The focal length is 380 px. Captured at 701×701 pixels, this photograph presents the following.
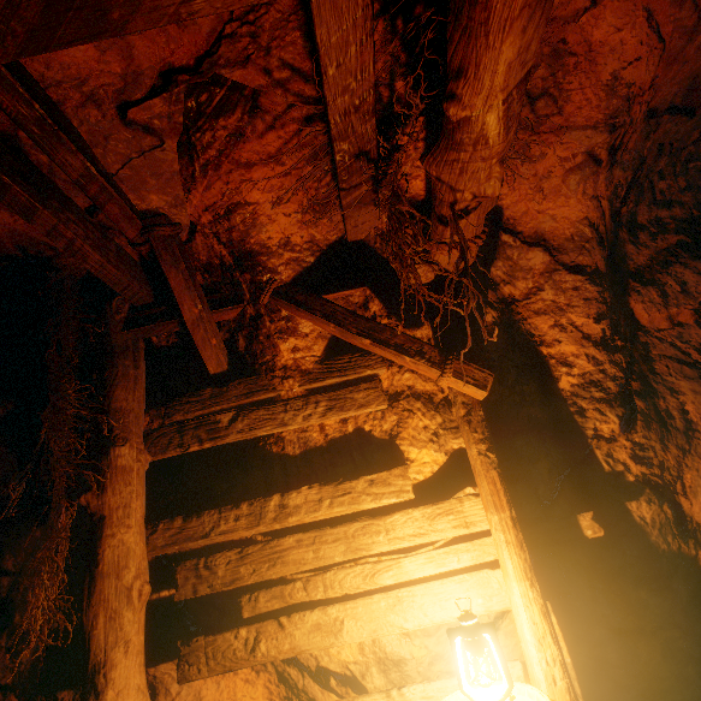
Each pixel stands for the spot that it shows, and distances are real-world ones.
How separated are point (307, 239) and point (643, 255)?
10.0ft

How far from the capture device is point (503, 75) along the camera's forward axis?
164 centimetres

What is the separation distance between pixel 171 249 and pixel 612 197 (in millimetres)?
3550

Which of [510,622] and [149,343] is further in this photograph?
[149,343]

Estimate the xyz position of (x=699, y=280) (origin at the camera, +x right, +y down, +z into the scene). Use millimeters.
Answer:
(3157, -629, 3458)

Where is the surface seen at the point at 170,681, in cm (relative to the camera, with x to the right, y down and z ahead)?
(-139, 255, 293)

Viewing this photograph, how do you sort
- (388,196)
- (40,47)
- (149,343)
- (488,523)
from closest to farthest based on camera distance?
(40,47), (488,523), (388,196), (149,343)

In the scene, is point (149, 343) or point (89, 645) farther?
point (149, 343)

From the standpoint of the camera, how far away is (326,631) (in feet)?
8.34

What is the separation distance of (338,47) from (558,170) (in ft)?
6.44

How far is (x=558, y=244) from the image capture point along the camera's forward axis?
10.4 ft

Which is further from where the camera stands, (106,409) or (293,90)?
(106,409)

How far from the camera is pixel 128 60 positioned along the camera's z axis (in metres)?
2.01

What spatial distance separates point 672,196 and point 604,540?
10.3 feet

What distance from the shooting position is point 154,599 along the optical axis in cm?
311

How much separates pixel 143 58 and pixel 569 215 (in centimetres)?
301

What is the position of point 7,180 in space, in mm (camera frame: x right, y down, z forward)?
(-1815, -895, 2081)

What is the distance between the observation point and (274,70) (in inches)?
86.3

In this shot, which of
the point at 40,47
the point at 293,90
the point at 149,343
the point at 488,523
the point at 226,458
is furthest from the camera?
the point at 149,343

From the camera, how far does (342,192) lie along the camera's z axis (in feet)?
8.87

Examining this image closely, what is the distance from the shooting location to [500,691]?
1905 millimetres

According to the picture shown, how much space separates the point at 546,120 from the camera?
8.96ft

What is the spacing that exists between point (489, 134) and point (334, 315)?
153 cm
